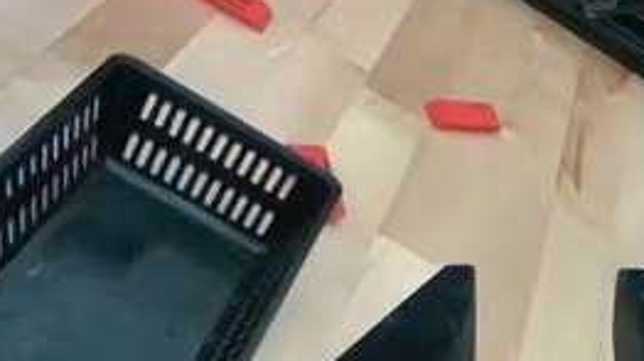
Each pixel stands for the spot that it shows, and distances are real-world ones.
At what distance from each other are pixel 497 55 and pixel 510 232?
0.565 ft

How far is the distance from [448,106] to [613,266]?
0.489 ft

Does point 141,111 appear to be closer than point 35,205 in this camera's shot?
No

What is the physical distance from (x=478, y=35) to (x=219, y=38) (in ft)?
0.69

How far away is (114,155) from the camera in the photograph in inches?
15.26

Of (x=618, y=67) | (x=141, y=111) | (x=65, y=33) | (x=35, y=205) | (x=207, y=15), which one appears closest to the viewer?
(x=35, y=205)

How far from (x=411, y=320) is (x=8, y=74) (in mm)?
362

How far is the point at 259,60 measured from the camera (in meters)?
0.48

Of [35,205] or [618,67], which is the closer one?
[35,205]

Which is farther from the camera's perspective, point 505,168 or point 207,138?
point 505,168

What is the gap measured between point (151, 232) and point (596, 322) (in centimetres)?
25.4

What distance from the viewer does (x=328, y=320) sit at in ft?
1.26

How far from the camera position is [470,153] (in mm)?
503

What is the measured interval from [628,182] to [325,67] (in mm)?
236

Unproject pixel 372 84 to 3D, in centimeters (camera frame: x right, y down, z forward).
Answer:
(3.3, -6.1, 50.6)

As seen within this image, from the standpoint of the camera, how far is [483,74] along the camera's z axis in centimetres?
56.2

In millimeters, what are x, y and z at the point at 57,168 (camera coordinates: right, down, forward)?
(-106, -5, 349)

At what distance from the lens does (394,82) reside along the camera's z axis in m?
0.52

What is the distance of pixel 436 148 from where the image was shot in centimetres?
49.2

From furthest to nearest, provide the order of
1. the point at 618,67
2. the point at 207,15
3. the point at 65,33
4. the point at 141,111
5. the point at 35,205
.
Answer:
the point at 618,67 > the point at 207,15 > the point at 65,33 > the point at 141,111 > the point at 35,205

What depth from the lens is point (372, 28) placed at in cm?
54.4

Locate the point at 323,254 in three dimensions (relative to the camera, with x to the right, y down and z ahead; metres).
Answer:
(0.002, 0.037, 0.409)

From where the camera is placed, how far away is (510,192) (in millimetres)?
493
